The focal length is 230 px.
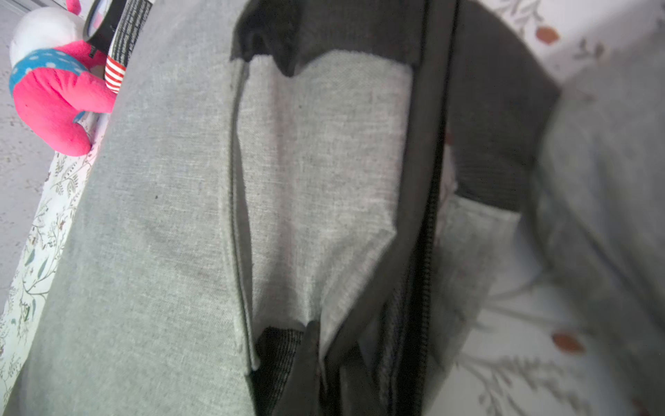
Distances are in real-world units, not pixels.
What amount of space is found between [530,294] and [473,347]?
1.08 inches

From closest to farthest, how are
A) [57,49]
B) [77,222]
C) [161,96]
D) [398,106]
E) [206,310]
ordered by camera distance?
1. [398,106]
2. [206,310]
3. [161,96]
4. [77,222]
5. [57,49]

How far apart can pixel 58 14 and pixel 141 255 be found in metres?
0.381

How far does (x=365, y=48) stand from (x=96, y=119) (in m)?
0.434

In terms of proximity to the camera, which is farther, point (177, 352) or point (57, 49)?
point (57, 49)

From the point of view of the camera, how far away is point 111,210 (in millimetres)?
145

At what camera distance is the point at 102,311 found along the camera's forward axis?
13.7cm

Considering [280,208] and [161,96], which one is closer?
[280,208]

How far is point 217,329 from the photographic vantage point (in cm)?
10.3

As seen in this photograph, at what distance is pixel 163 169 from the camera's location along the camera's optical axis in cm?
12.3

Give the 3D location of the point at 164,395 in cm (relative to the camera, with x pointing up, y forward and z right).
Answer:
(-8.3, 10.9, -7.7)

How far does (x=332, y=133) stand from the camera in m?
0.082

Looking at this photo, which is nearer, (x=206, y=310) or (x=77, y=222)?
(x=206, y=310)

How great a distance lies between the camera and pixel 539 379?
0.259 ft

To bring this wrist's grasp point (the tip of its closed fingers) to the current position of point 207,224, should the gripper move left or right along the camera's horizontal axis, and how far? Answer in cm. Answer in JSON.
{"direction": "left", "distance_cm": 5.6}

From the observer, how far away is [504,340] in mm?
85

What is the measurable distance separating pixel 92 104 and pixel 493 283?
1.398 feet

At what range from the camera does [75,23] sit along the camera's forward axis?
0.976ft

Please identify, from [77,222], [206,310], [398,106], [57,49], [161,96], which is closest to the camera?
[398,106]

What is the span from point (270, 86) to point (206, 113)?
37mm

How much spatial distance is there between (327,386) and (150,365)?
10.0 centimetres

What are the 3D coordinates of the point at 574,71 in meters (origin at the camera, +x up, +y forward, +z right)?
(0.049, 0.091, 0.096)

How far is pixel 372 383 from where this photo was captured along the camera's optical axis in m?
0.064

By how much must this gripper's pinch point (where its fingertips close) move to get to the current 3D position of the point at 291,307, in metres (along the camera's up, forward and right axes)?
(0.010, 0.003, -0.016)

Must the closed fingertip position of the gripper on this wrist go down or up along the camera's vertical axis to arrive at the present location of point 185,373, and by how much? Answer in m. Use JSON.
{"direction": "down", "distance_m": 0.020}

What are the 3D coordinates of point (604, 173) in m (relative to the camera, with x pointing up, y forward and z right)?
(0.010, 0.080, 0.095)

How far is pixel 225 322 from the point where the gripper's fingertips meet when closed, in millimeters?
47
